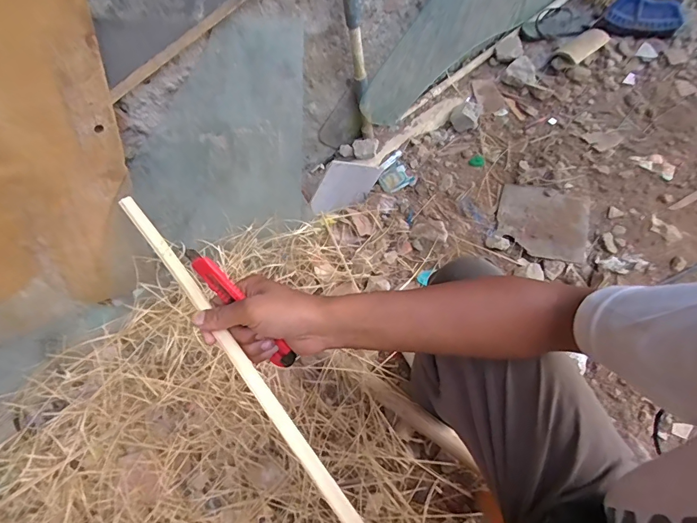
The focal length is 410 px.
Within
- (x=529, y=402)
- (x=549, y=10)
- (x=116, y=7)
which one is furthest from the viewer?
(x=549, y=10)

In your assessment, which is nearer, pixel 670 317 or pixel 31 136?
pixel 670 317

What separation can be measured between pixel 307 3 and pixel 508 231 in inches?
27.76

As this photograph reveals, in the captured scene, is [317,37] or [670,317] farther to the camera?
[317,37]

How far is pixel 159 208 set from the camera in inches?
37.20

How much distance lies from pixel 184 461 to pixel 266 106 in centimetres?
74.4

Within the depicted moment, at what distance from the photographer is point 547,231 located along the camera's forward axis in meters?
1.023

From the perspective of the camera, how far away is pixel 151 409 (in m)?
0.869

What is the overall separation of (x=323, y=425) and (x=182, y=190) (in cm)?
59.2

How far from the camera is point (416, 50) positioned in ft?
3.685

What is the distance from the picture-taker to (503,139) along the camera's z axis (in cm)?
117.7

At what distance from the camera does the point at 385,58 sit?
1087mm

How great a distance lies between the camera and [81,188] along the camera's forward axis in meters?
0.818

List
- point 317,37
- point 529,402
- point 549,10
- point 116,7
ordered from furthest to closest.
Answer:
point 549,10 > point 317,37 > point 116,7 > point 529,402

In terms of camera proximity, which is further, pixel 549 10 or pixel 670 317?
pixel 549 10

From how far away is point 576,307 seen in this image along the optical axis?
0.388 metres

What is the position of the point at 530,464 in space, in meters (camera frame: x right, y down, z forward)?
(0.206, 0.229, 0.465)

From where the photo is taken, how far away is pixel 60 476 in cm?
81.2

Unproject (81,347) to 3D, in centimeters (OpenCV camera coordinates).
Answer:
(-59.9, 19.3, 92.6)

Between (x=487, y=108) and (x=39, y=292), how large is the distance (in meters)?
1.222

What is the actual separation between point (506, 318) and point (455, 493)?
0.545m

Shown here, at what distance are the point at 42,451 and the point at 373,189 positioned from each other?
0.953m

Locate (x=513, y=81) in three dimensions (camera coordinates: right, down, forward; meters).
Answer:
(0.508, -0.552, 1.268)
